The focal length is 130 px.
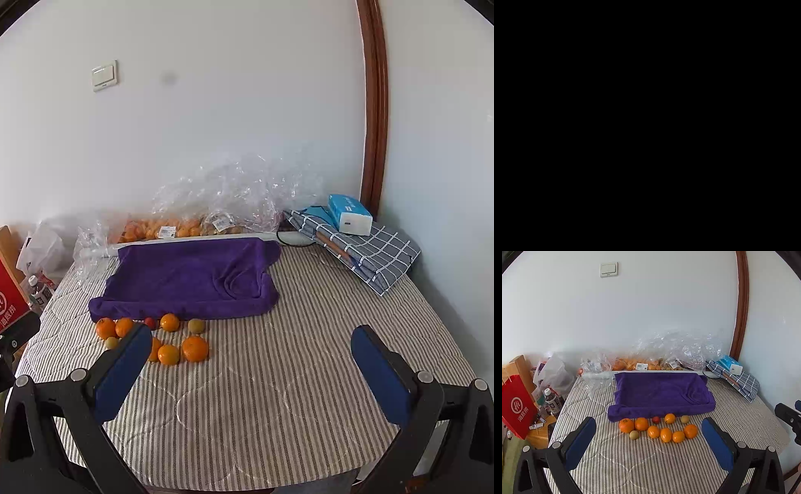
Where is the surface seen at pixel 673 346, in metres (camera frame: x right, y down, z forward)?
(0.111, -0.134, 0.641)

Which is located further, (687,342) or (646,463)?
(687,342)

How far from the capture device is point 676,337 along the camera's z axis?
0.647 meters

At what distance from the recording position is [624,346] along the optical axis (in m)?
0.646

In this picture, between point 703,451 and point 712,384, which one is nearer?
point 703,451

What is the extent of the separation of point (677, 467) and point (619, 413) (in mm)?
224

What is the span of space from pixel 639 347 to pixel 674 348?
0.584 ft

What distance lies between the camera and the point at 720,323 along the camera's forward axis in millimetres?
663

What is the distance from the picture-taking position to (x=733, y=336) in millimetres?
718

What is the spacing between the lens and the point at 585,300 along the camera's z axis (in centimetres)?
49.5

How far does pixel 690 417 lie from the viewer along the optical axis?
38.1cm

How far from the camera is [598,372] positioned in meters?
0.493

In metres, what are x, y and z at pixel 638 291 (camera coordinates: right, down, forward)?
(-0.064, -0.402, 0.526)

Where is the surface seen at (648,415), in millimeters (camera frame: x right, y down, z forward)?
(-8, 133, 370)

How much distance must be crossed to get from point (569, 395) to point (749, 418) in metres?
0.743

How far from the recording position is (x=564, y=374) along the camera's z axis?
21.61 inches

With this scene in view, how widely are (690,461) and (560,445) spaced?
0.303 meters

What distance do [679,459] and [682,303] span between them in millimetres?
675

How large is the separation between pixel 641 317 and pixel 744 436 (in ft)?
2.209

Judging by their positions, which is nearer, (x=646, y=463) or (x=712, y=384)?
(x=646, y=463)

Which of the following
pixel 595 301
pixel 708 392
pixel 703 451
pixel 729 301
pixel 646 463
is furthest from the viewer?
pixel 729 301

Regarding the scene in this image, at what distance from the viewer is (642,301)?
1.821ft

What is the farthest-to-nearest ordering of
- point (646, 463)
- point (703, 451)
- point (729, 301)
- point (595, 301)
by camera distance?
point (729, 301) > point (595, 301) > point (703, 451) > point (646, 463)
